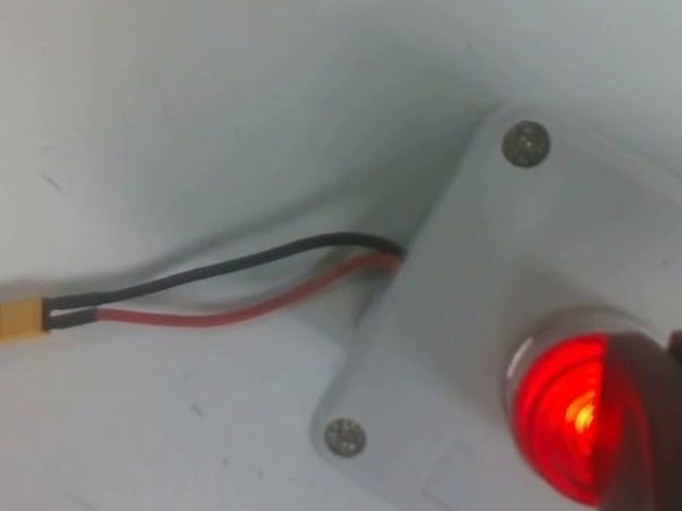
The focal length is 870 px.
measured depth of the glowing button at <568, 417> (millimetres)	133
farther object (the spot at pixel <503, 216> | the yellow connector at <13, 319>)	yellow connector at <13, 319>
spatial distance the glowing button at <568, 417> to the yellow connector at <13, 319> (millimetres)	152
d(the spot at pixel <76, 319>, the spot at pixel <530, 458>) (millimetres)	135
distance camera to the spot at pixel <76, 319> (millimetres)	228
